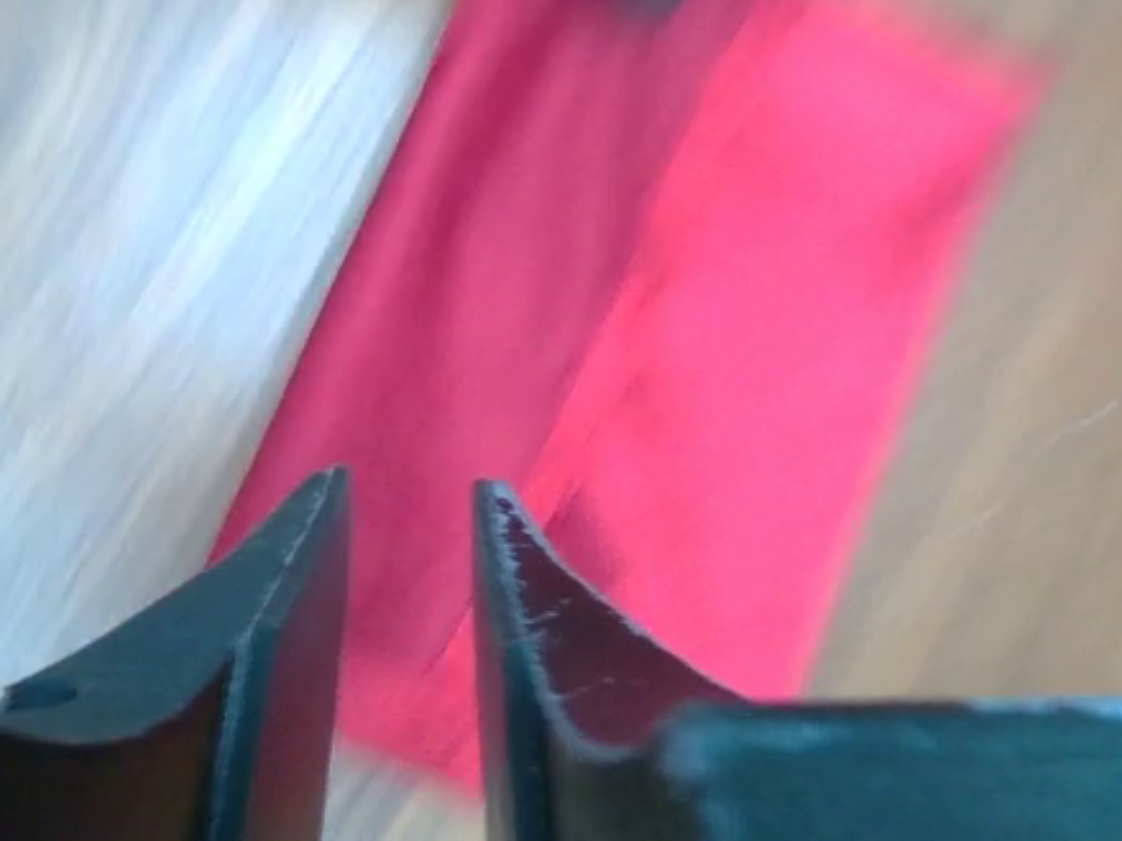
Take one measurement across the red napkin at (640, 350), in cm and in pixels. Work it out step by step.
Actual size ~ 15.5 cm
Endpoints: (360, 227), (882, 457)
Apparent size = sqrt((882 - 360)**2 + (457 - 227)**2) = 570 px
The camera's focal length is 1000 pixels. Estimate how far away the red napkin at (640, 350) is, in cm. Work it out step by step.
Distance = focal length * actual size / apparent size = 1000 * 15.5 / 570 = 27.2 cm
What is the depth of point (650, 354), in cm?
25.5
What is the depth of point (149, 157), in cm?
23.1
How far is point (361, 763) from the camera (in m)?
0.236
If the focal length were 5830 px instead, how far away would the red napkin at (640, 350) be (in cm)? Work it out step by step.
Distance = focal length * actual size / apparent size = 5830 * 15.5 / 570 = 158.5 cm
